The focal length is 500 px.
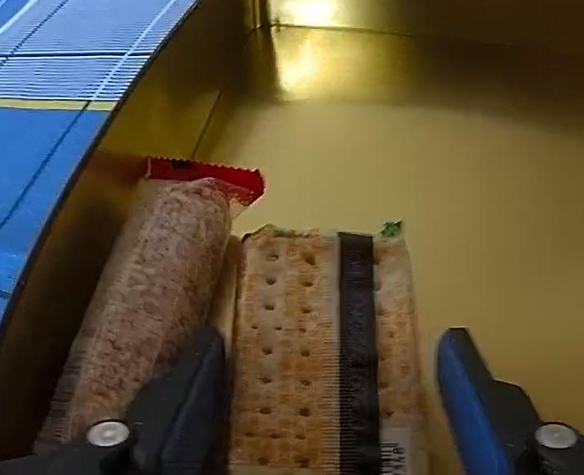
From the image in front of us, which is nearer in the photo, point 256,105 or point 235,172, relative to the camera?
point 235,172

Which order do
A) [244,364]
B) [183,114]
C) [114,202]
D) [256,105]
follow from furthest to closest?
[256,105], [183,114], [114,202], [244,364]

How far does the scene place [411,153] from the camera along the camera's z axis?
197 millimetres

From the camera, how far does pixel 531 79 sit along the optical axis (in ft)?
0.75

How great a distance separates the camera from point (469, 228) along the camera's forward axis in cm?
17.3

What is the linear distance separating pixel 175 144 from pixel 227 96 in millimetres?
53

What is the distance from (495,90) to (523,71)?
29 mm

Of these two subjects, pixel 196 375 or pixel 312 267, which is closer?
pixel 196 375

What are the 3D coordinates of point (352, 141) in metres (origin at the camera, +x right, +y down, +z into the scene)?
(0.025, -0.039, 0.202)

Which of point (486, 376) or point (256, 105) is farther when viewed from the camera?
point (256, 105)

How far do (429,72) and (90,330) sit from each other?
196 mm

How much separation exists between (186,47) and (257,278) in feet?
0.34

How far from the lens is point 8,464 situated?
74mm

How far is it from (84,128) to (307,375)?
168mm

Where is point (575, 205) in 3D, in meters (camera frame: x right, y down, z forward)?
(0.113, -0.012, 0.177)

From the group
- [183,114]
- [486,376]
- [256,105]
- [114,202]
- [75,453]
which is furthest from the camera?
[256,105]

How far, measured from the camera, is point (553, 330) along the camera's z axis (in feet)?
0.48

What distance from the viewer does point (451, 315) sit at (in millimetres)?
152

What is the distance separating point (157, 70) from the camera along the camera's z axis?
162 millimetres

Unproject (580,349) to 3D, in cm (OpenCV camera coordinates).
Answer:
(9.3, 3.8, 14.1)

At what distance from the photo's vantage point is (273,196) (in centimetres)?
18.6

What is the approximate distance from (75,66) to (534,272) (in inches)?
10.07

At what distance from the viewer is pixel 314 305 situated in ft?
0.42
